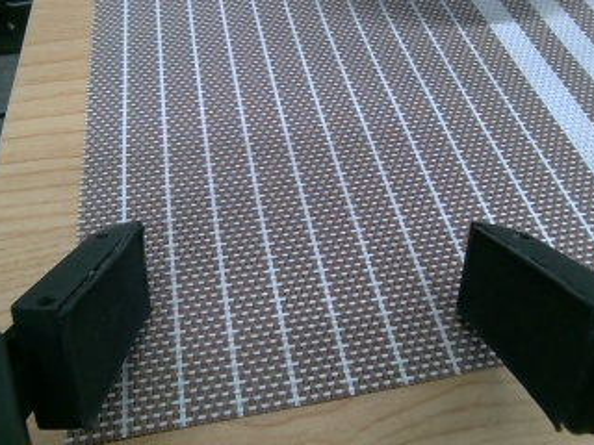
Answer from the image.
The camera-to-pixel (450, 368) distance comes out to 9.7cm.
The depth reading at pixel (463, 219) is 11.8cm.
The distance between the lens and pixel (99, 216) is 11.2cm.
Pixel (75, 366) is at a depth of 6.0cm.
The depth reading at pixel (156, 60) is 14.3cm.
